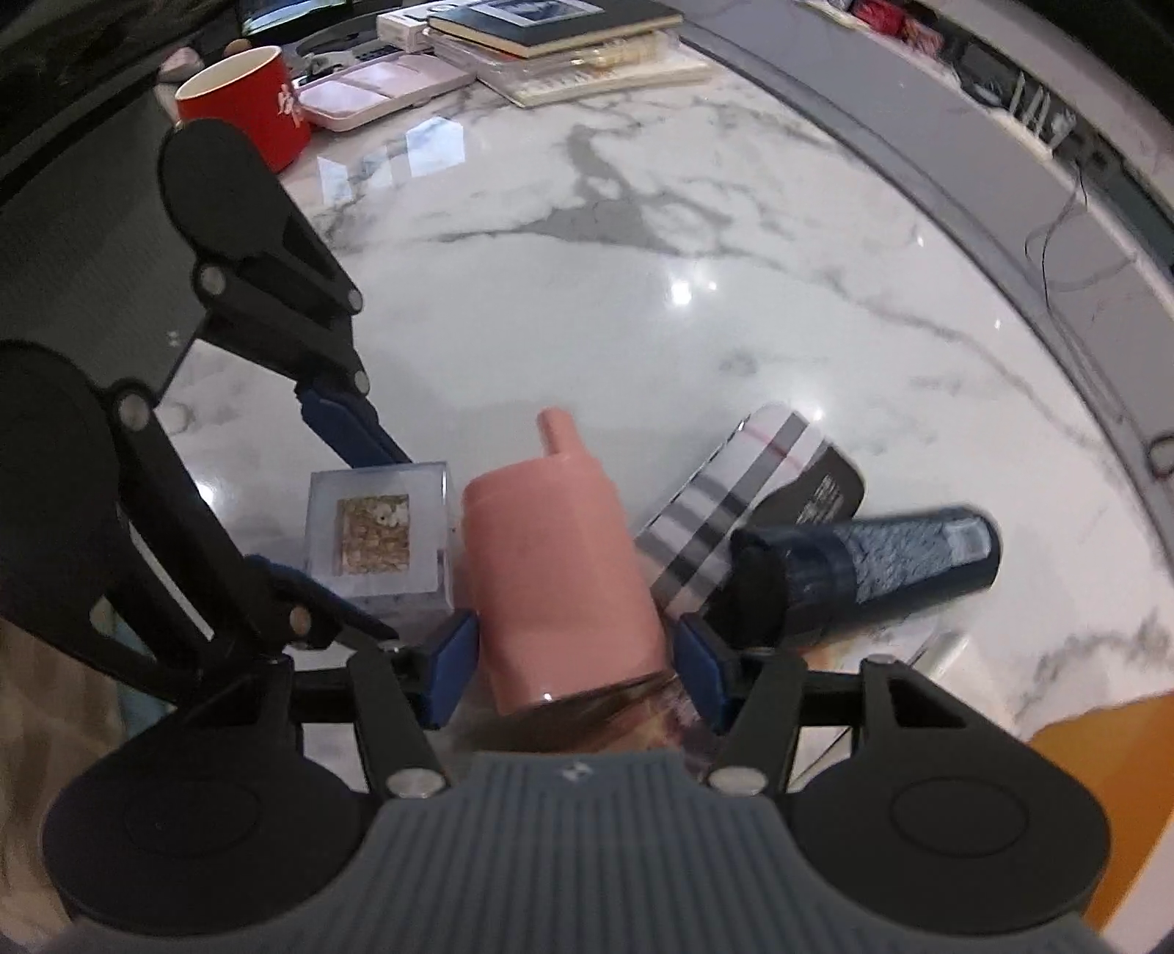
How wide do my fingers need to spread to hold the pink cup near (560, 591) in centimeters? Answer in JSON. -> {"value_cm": 4.7}
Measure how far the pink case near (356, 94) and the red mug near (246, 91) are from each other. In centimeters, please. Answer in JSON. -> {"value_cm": 12.9}
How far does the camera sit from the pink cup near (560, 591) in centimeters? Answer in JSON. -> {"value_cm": 14.6}
